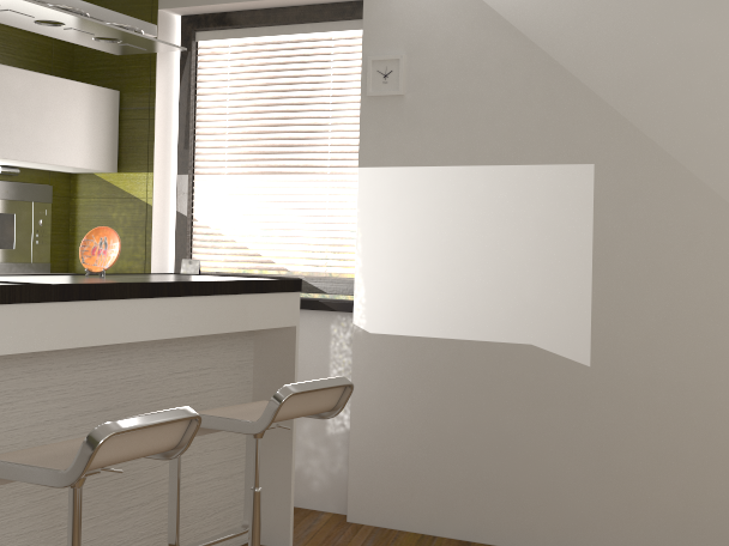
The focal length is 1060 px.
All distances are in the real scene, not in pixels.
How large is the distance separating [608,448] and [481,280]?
0.88 metres

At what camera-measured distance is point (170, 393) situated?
400cm

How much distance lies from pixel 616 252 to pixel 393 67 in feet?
4.28

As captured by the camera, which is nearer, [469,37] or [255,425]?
[255,425]

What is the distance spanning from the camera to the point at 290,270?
17.7 ft

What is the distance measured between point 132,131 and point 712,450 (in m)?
3.29

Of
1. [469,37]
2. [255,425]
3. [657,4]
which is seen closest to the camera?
[255,425]

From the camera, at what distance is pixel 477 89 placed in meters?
4.63

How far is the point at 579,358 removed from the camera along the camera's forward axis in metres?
4.43

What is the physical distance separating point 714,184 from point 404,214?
4.39 feet

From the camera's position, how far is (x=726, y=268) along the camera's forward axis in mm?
4176

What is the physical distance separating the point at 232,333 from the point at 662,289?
1.75m

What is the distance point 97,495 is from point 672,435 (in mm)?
2242

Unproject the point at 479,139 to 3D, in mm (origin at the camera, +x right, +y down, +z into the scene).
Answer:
(498, -582, 4628)

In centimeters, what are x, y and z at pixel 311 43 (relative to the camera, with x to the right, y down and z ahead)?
(-74, -317, 1468)

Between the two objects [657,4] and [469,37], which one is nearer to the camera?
[657,4]

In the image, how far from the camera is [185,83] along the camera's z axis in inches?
222

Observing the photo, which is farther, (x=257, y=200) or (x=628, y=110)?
(x=257, y=200)

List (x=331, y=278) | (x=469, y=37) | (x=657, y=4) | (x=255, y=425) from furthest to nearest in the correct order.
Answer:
(x=331, y=278)
(x=469, y=37)
(x=657, y=4)
(x=255, y=425)

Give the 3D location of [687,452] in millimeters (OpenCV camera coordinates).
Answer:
(1289, 715, 4243)

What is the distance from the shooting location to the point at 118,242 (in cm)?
402

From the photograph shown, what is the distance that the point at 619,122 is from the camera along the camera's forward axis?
14.3ft

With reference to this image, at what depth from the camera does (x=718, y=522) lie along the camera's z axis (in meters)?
4.19
